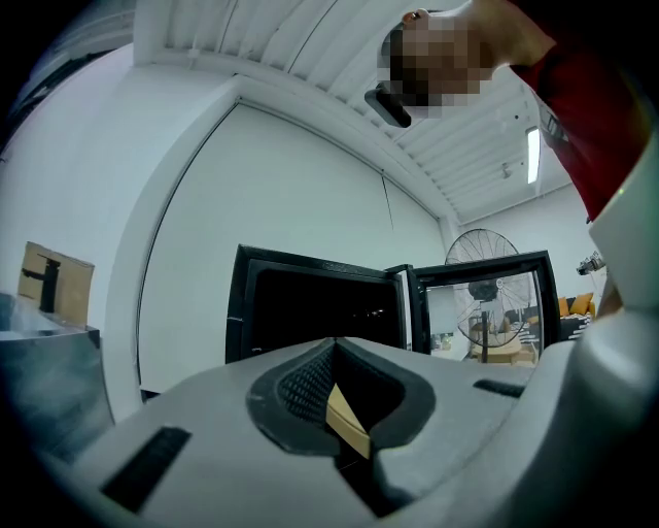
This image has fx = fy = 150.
Input: how far away is the point at (417, 239) from the camera in this shot
[A] 553 centimetres
[B] 209 centimetres
[C] 340 centimetres
Output: B
Input: How far is the point at (390, 205) from me, looking through this camera?
[A] 186 centimetres
[B] 106 centimetres
Output: A
Input: So how far away from us is the point at (356, 120) in this picture?
[A] 222 centimetres
[B] 144 centimetres
Output: B
Input: Of the two, the point at (239, 216) and the point at (379, 212), which one is farther back?
[A] the point at (239, 216)
[B] the point at (379, 212)
Output: B
Input: ok so the point at (362, 151) and the point at (312, 354), which one is further away from the camera in this shot
[A] the point at (312, 354)
[B] the point at (362, 151)
Output: B
Input: If you measured straight from the point at (312, 354) to the point at (362, 151) with a ruler, what would you get?
[A] 41 centimetres
[B] 224 centimetres
[C] 126 centimetres
[D] 72 centimetres
Output: B
Input: Determine the distance from the point at (239, 216) to the point at (417, 239).
[A] 436 centimetres
[B] 112 centimetres
[C] 221 centimetres
[D] 858 centimetres
Output: C
